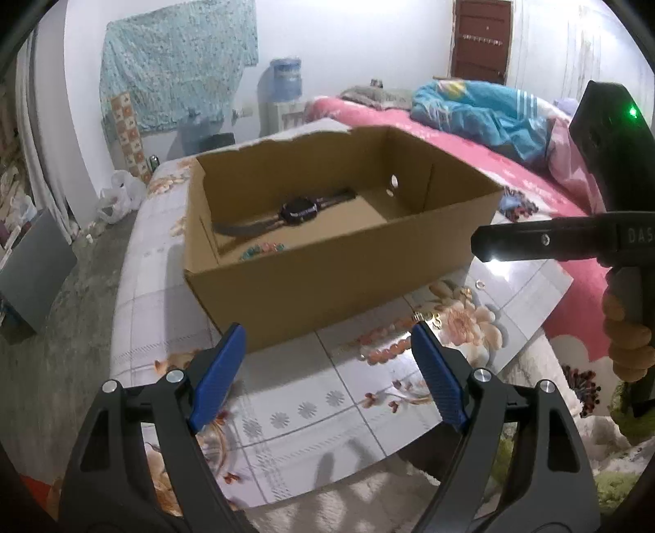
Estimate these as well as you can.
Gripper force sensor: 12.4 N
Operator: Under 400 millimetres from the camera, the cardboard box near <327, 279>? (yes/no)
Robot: yes
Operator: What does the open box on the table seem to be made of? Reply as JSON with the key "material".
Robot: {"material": "cardboard"}
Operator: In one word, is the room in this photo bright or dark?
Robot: Bright
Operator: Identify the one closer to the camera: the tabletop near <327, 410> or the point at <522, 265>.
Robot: tabletop near <327, 410>
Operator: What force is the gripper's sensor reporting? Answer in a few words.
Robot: 12.4 N
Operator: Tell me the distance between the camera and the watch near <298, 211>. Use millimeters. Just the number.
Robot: 345
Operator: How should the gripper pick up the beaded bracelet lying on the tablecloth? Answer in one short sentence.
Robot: Pinch it gently by a few beads and lift slowly so the string doesn't snap.
